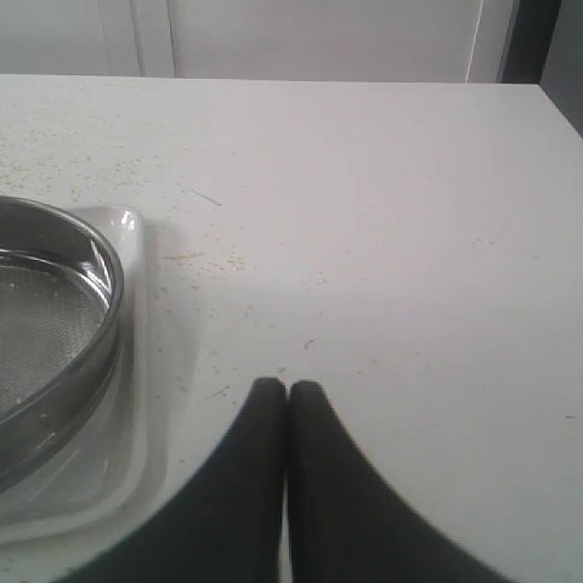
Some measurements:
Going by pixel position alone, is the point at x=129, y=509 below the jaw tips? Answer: yes
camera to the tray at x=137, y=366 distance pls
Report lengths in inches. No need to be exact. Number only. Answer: 13
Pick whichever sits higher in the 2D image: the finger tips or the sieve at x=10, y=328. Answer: the sieve at x=10, y=328
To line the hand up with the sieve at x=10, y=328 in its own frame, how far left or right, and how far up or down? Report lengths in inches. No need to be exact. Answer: left 6 and down 4
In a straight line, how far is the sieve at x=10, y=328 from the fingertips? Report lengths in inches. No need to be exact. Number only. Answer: 11
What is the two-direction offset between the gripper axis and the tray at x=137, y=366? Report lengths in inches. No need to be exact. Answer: left 3 and down 4
